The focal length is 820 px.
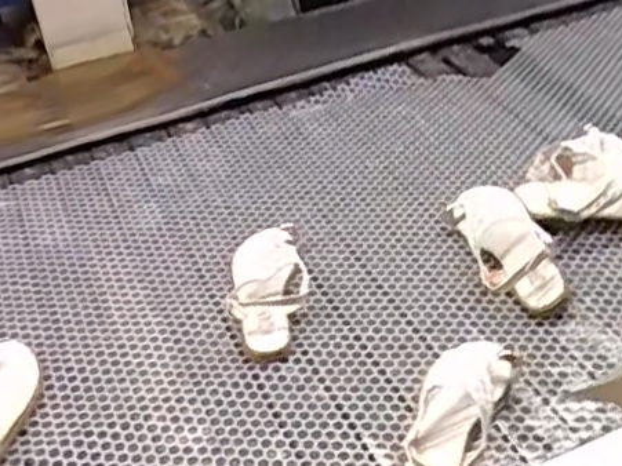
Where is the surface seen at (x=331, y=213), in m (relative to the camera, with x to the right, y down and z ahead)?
(0.030, -0.029, 1.215)

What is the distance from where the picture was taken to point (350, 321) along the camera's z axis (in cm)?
100.3

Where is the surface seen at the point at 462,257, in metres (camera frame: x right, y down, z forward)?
(0.193, 0.031, 1.059)

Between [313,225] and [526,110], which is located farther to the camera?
[526,110]

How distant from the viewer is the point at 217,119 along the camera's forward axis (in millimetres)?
1383

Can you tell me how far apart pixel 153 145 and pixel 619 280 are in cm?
76.7

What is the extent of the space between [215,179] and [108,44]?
1.194 feet

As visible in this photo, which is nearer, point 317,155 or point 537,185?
point 537,185

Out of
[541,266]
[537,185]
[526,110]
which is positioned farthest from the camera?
[526,110]

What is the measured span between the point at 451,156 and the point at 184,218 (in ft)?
1.422

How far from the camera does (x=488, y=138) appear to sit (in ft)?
4.445

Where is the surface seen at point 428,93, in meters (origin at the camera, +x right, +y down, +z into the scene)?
(0.195, -0.233, 1.378)

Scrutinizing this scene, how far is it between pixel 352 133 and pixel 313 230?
9.48 inches

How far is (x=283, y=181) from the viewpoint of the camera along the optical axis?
1.262m

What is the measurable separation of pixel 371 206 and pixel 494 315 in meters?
0.300

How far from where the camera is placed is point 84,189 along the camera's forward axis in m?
1.292

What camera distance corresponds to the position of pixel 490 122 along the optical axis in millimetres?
1365

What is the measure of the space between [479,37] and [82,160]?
2.414 feet

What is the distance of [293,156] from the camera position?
1.298 metres

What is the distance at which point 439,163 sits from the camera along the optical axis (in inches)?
50.94

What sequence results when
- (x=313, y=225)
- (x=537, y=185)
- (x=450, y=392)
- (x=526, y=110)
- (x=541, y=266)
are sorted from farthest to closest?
(x=526, y=110), (x=313, y=225), (x=537, y=185), (x=541, y=266), (x=450, y=392)

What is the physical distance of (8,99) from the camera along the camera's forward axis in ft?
5.057

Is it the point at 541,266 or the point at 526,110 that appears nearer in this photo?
the point at 541,266
